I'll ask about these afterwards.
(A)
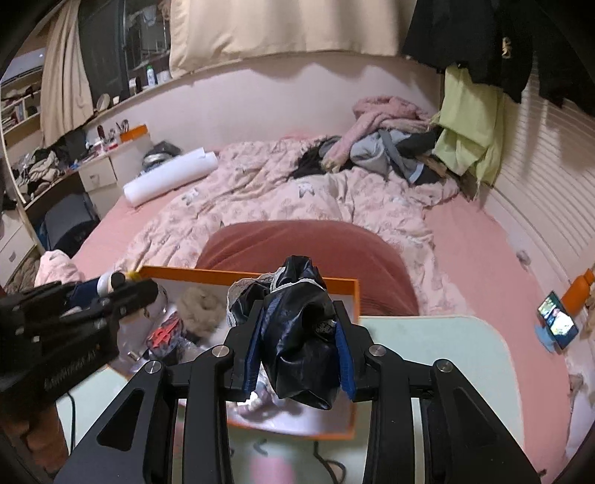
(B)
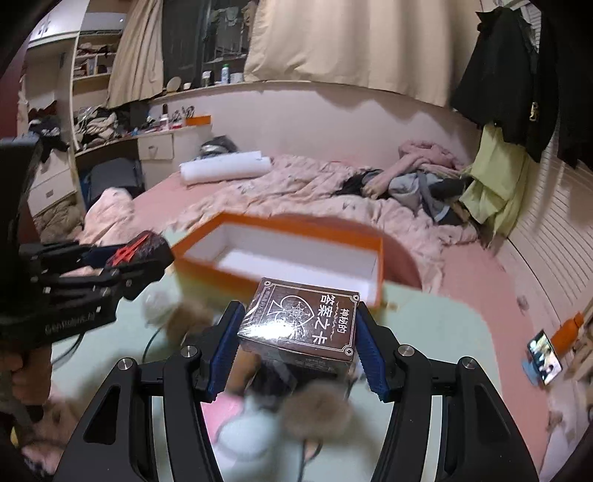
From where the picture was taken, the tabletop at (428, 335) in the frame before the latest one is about 0.192 m away.
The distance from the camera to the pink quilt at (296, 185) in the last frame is 0.946 m.
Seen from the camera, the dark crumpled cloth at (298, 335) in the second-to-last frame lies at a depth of 0.090 m.
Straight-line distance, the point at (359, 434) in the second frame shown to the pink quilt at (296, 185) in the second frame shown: 0.921 m.
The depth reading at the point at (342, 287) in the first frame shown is 0.179 m.
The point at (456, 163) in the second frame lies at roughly 0.878 m from the camera.
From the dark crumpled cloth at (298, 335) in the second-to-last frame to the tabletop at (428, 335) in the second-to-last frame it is 0.172 m.
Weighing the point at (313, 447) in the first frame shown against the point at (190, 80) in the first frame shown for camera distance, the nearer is the point at (313, 447) in the first frame shown.
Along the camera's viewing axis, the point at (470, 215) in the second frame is 0.749 m out.
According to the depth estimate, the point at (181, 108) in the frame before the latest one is 0.988 m from the camera.
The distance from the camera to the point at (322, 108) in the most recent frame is 1.104 m.
